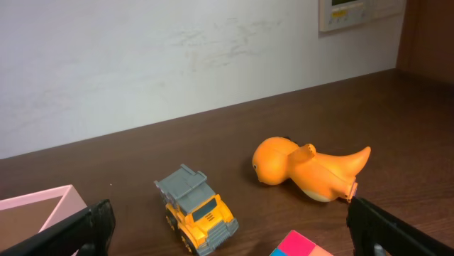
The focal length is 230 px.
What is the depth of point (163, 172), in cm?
42.1
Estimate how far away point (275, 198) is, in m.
0.317
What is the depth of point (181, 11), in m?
0.529
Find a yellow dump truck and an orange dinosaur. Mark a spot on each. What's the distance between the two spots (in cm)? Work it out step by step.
Yellow dump truck: pixel (199, 217), depth ≈ 25.6 cm
Orange dinosaur: pixel (322, 173), depth ≈ 26.8 cm
Offset in the image plane ≈ 15.0 cm
Depth offset = 26.8 - 25.6 = 1.2 cm
Straight-line distance = sqrt(offset in the image plane^2 + depth offset^2) = sqrt(15.0^2 + 1.2^2) = 15.0 cm
